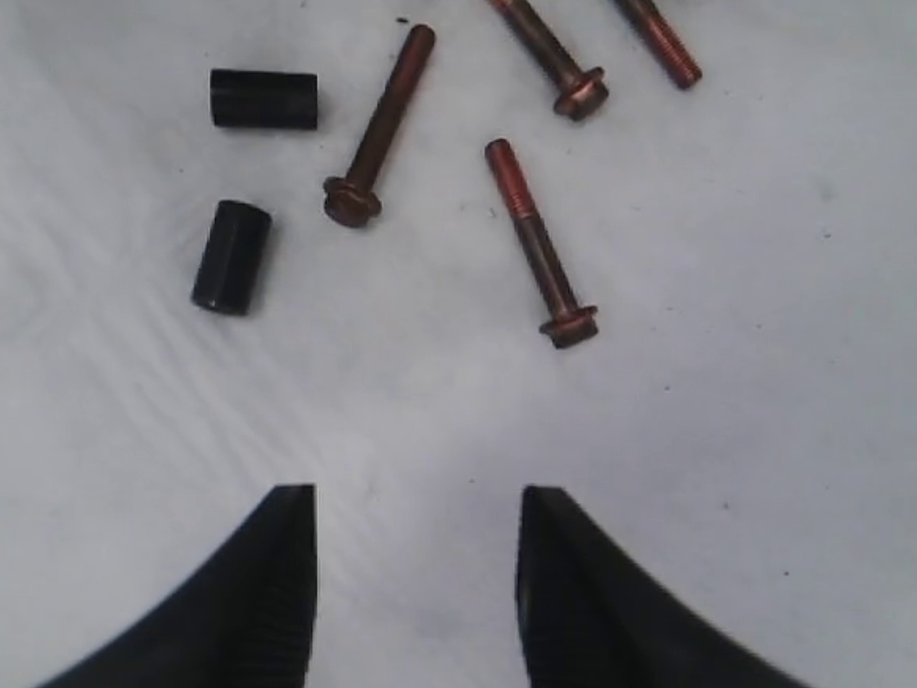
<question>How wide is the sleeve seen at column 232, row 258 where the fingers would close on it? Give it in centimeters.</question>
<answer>1.8 centimeters</answer>
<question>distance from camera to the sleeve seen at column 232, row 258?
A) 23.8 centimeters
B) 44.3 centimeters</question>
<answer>A) 23.8 centimeters</answer>
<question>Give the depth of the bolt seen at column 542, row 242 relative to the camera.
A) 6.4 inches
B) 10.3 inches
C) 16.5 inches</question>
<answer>B) 10.3 inches</answer>
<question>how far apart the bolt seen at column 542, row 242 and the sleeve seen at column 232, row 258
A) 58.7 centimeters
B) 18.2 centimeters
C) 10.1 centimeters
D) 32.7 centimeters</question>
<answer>C) 10.1 centimeters</answer>
